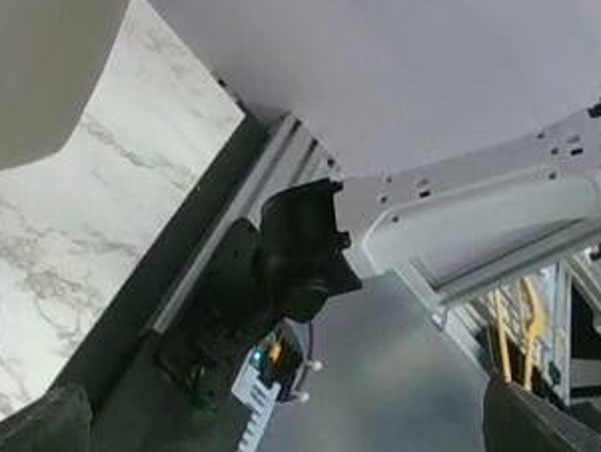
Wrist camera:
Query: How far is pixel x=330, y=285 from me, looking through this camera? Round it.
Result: 23 inches
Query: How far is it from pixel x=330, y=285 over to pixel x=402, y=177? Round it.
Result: 4 inches
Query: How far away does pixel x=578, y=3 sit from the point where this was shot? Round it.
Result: 30 inches
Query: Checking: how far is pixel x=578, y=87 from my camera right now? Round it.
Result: 32 inches
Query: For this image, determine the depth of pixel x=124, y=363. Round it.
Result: 23 inches
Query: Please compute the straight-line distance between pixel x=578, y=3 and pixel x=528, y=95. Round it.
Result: 4 inches
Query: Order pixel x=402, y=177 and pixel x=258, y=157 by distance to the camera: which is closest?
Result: pixel x=402, y=177
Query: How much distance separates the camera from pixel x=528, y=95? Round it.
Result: 33 inches
